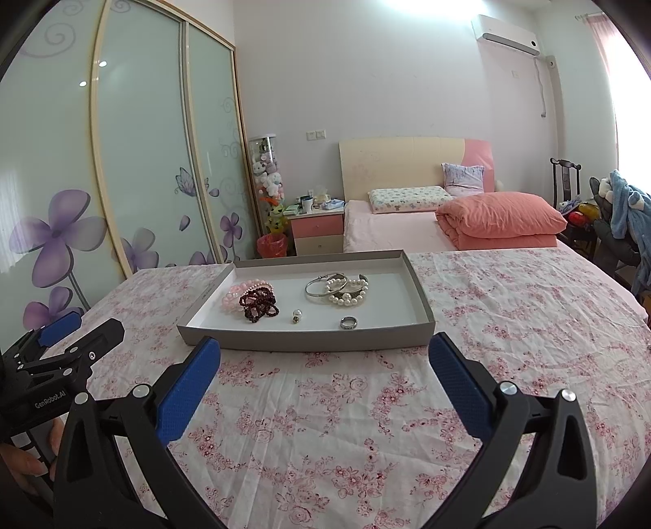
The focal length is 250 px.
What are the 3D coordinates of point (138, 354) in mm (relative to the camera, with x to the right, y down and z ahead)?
(-282, 136, 282)

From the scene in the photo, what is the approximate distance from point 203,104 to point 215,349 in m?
1.978

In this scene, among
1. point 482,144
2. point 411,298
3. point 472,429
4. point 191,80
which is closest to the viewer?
point 472,429

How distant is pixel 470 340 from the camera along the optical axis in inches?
9.93

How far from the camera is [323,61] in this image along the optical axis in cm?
174.6

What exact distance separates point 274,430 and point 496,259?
476 millimetres

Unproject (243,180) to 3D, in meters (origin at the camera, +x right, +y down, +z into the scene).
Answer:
(-0.755, -0.775, 2.165)

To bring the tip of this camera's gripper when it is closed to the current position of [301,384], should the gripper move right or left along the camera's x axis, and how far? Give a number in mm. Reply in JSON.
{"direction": "left", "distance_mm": 26}

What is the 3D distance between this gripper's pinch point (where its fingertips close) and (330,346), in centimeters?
15.1

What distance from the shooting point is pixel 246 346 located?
0.285m

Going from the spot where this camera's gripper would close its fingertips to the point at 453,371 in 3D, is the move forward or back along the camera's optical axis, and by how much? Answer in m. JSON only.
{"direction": "back", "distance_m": 0.047}

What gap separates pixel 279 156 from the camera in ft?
7.160

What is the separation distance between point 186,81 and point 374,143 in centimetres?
161.8

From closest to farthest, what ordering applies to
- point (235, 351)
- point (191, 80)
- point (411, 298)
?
point (235, 351), point (411, 298), point (191, 80)

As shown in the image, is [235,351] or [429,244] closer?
[235,351]

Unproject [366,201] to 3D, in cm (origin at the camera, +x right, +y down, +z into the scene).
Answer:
(36.7, -56.0, 216.9)

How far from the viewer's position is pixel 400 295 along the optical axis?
359 millimetres

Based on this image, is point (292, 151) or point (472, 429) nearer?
point (472, 429)

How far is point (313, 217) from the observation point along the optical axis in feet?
6.692

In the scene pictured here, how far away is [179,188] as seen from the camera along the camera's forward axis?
4.248 ft

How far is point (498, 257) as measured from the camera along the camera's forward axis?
42.4 centimetres

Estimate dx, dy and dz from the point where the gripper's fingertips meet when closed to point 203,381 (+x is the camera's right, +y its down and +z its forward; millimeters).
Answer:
(-51, 11, -43)

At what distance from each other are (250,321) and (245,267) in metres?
0.157

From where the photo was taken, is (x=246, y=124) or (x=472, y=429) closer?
(x=472, y=429)

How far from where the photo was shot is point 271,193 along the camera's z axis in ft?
6.998

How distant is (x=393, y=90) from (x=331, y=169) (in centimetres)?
97.4
